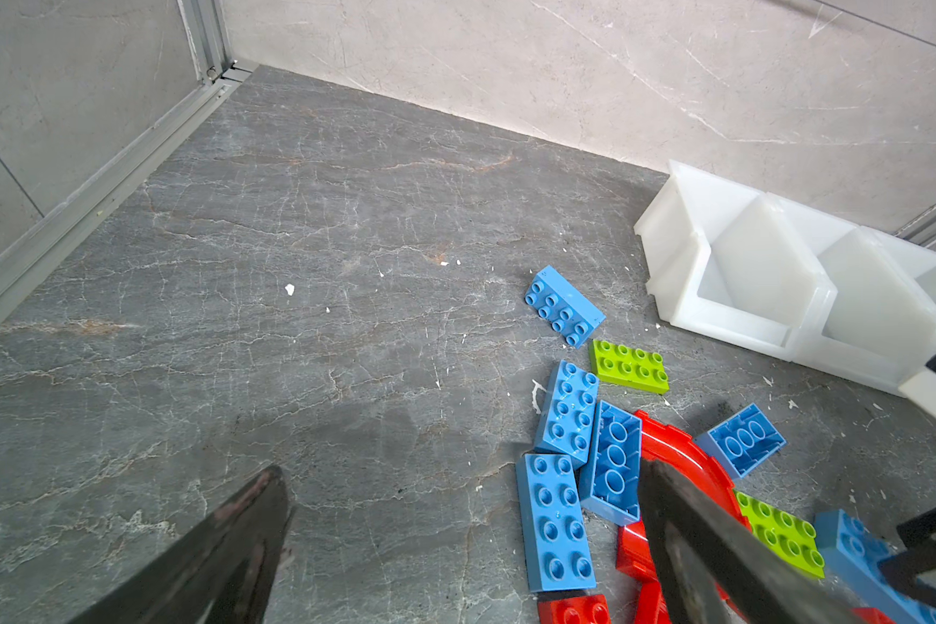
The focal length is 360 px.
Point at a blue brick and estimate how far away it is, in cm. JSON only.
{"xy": [559, 564], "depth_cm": 19.4}
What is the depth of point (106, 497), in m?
0.18
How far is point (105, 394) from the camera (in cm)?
21.0
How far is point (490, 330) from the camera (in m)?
0.30
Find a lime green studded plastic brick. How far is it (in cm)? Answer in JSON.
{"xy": [631, 367], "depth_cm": 29.9}
